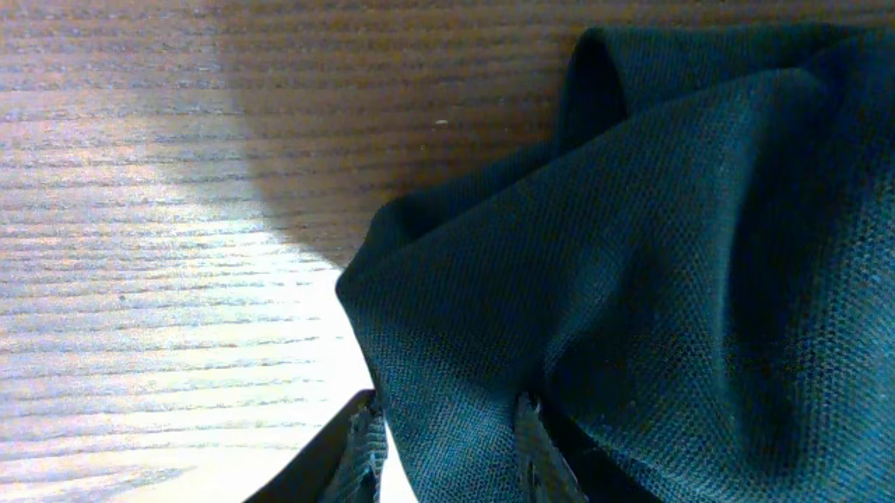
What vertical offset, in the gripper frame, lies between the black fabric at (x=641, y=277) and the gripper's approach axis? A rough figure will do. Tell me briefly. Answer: About 3 centimeters up.
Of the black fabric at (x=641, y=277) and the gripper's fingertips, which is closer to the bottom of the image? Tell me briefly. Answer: The gripper's fingertips are closer to the bottom edge than the black fabric at (x=641, y=277).
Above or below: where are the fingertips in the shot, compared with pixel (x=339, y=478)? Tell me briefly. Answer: The fingertips appear above pixel (x=339, y=478) in the shot.
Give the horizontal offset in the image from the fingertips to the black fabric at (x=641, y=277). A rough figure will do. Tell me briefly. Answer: 3 centimeters right, more or less.
